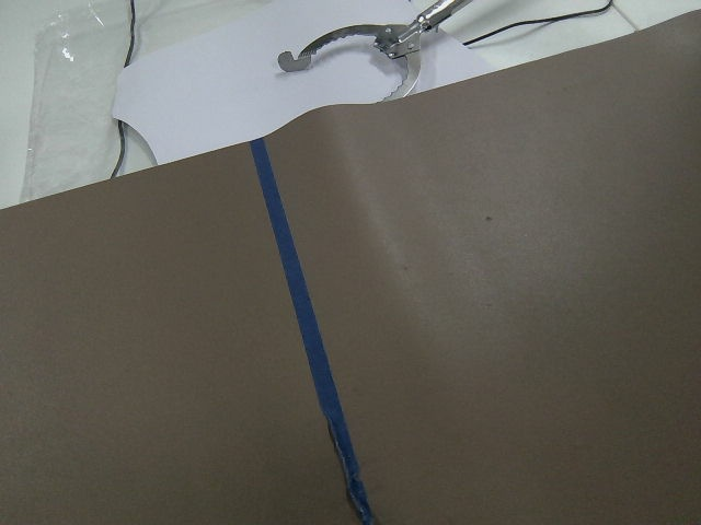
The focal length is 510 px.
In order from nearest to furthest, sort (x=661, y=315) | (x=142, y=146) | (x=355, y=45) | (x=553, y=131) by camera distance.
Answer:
1. (x=661, y=315)
2. (x=553, y=131)
3. (x=142, y=146)
4. (x=355, y=45)

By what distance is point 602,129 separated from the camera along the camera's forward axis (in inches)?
13.07

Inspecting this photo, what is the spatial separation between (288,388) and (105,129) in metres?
0.39

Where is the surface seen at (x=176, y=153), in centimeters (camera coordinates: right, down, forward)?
(-16.7, -10.7, 48.8)

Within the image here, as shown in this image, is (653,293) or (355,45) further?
(355,45)

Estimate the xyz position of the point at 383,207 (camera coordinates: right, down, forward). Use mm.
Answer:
(20, -36, 315)

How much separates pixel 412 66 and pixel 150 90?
0.28 m

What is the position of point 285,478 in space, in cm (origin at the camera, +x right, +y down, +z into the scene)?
(-3.1, 10.1, 24.2)

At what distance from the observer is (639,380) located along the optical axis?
25.1 centimetres

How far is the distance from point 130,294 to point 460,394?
195mm

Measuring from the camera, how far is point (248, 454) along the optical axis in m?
0.25

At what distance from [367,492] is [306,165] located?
7.93 inches

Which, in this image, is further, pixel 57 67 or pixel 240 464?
pixel 57 67

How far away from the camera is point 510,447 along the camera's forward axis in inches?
9.45

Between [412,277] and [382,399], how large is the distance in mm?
72

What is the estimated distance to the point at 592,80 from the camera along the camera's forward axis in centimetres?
35.4

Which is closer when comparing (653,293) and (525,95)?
(653,293)

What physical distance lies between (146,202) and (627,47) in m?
0.35

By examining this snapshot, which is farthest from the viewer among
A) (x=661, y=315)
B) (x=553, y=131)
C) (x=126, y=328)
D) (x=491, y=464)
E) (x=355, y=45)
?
(x=355, y=45)

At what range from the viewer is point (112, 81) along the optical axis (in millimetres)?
554

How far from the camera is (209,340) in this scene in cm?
28.0

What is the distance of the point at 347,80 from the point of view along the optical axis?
0.52 m

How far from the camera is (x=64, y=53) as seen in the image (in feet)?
1.92
